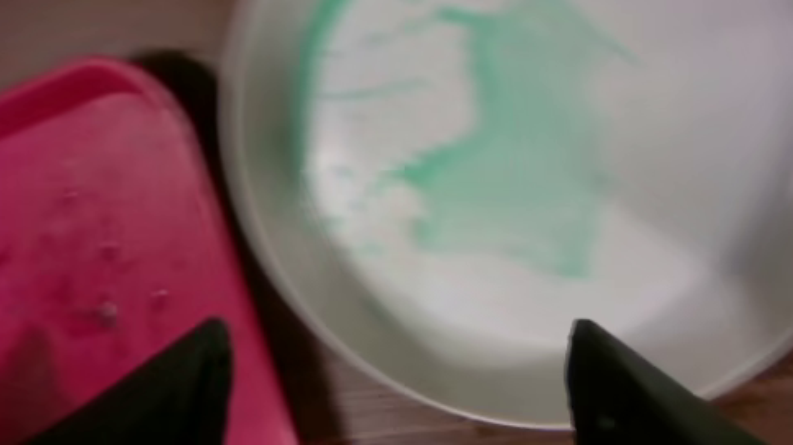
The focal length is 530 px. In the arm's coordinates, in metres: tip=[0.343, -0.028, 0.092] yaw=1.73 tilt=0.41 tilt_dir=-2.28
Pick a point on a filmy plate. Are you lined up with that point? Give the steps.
Filmy plate: pixel (562, 108)
Spot straight below the gripper: (477, 213)
Gap right in the picture ~ 0.028 m
Gap up in the picture ~ 0.038 m
Picture right, in the arm's axes = (cos(yaw), sin(yaw)) = (cos(1.73), sin(1.73)) = (-0.159, 0.987)
Picture up, in the arm's axes = (-sin(yaw), cos(yaw)) = (-0.987, -0.159)
Move = gap right * picture right + gap up * picture up = 0.028 * (-0.159, 0.987) + 0.038 * (-0.987, -0.159) = (-0.042, 0.022) m
Goal = tip + move = (0.343, -0.028) + (-0.042, 0.022) = (0.301, -0.006) m
Distance to move = sqrt((-0.042)**2 + 0.022**2) = 0.047 m
Lined up (within 0.02 m)? 0.047 >= 0.02, so no
